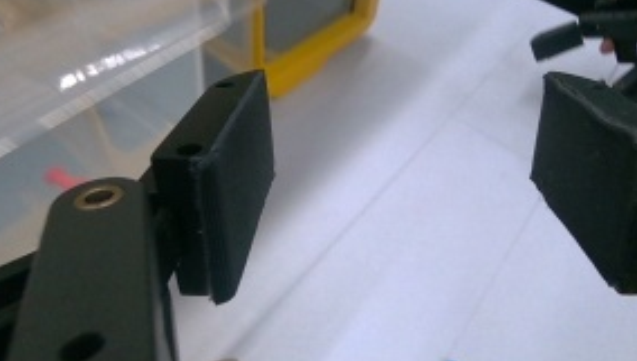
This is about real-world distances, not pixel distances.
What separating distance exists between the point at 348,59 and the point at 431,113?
8.9 cm

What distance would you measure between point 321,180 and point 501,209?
0.128m

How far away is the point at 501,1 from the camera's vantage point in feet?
1.678

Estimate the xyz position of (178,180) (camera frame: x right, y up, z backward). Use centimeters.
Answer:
(-2.2, 0.0, -8.2)

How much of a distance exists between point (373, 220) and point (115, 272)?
10.33 inches

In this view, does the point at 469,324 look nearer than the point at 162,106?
No

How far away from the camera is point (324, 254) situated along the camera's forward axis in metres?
0.302

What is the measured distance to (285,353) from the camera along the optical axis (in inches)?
10.38

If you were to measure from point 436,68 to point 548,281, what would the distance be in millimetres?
211

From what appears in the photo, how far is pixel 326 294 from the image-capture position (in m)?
0.285

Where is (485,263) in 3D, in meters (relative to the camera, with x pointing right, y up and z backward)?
(0.108, -0.053, -0.306)

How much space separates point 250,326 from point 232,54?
177 millimetres

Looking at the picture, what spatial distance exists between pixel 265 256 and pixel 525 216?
0.596 feet

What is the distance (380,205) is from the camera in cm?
32.8

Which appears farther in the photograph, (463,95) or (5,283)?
(463,95)

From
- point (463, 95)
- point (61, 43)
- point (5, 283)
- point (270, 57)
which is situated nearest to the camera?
point (5, 283)

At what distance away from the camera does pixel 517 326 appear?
282mm

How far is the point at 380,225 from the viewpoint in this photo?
31.8 cm

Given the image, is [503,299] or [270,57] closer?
[503,299]

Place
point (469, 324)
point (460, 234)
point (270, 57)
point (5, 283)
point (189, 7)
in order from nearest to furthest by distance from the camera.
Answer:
point (5, 283) < point (189, 7) < point (469, 324) < point (460, 234) < point (270, 57)

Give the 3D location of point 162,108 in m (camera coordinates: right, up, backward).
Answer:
(-0.052, 0.024, -0.169)

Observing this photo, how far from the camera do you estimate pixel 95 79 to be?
0.116 metres

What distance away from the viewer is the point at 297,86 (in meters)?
0.391
